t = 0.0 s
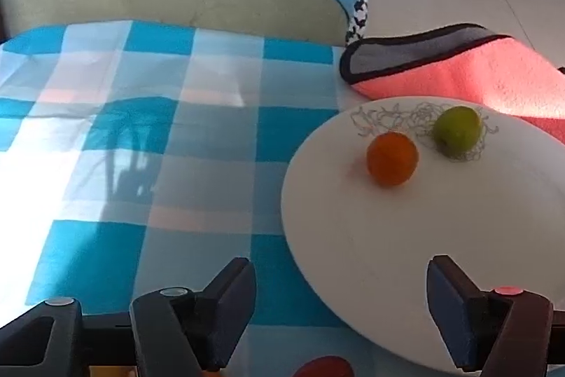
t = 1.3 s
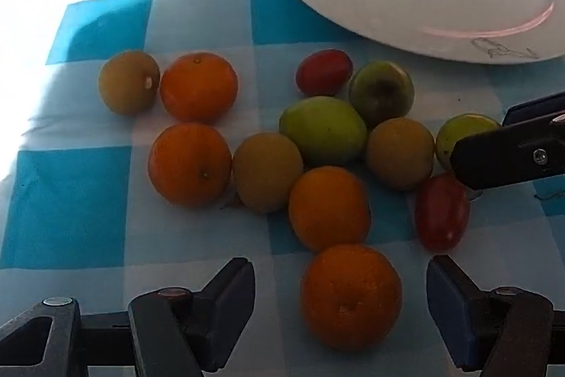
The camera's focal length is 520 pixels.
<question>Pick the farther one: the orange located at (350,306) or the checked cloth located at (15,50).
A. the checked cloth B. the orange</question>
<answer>A</answer>
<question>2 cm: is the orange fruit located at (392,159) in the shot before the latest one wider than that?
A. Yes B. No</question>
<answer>A</answer>
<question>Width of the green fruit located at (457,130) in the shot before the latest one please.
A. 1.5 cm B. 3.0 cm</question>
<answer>B</answer>
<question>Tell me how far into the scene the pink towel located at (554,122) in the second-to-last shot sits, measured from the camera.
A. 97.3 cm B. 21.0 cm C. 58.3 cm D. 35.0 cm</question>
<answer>D</answer>
